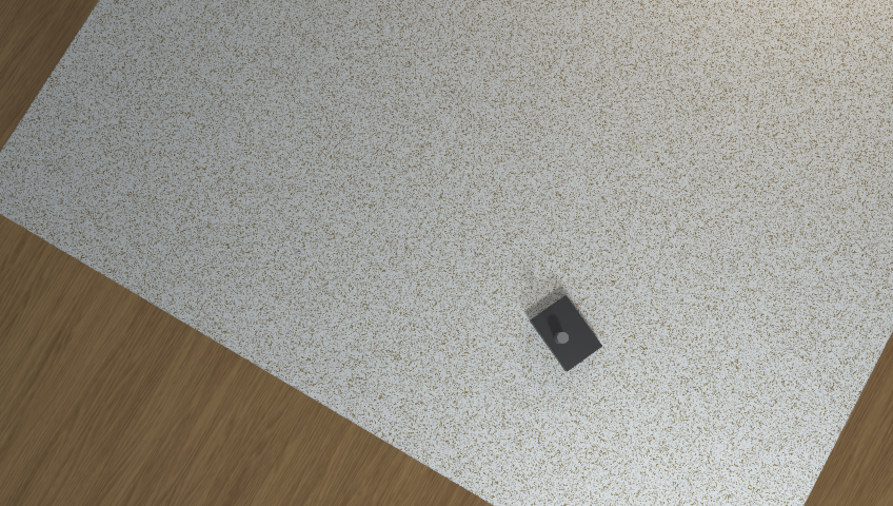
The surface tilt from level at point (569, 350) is 0 deg.
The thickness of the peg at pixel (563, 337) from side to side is 12 mm.
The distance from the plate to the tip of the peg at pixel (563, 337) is 29 mm.
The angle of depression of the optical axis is 83 deg.
